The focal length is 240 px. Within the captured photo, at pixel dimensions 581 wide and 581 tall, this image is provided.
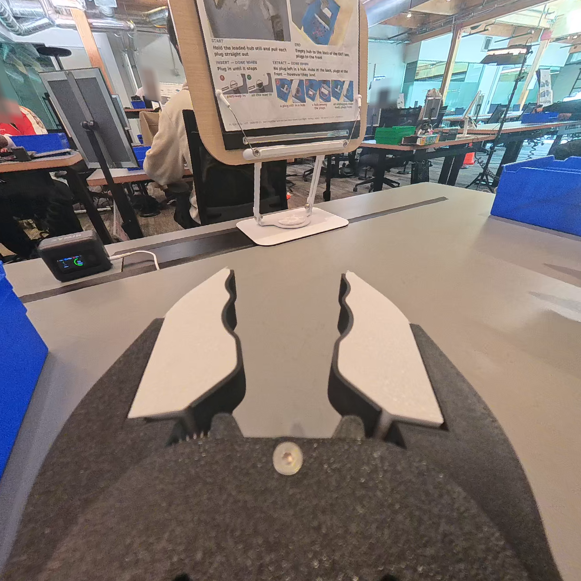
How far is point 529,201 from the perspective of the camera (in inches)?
19.36

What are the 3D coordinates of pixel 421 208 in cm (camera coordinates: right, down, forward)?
(33.1, -20.7, 61.8)

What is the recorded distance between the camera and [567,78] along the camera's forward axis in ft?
14.047

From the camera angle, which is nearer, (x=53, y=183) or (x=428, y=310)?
(x=428, y=310)

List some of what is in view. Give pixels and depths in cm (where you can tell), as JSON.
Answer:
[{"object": "counter", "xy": [408, 283], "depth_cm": 35.0}, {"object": "white cord", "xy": [144, 251]}, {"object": "white stand", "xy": [292, 223], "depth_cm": 53.8}]

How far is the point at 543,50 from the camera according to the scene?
15.671ft

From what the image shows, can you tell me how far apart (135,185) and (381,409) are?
172.62 inches

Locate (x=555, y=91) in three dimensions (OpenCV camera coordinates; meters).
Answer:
(4.586, -3.440, 4.215)

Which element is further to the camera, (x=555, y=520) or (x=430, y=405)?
(x=555, y=520)

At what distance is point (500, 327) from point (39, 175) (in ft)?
6.398

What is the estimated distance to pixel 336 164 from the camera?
468.9 centimetres

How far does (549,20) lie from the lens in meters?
4.620

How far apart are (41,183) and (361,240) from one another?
174.1cm

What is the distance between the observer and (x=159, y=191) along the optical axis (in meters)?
3.861

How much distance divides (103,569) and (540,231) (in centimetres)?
69.2

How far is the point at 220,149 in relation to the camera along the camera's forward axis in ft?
1.281

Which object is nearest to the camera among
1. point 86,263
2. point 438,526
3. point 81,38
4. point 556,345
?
point 438,526

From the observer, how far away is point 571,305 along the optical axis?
296mm
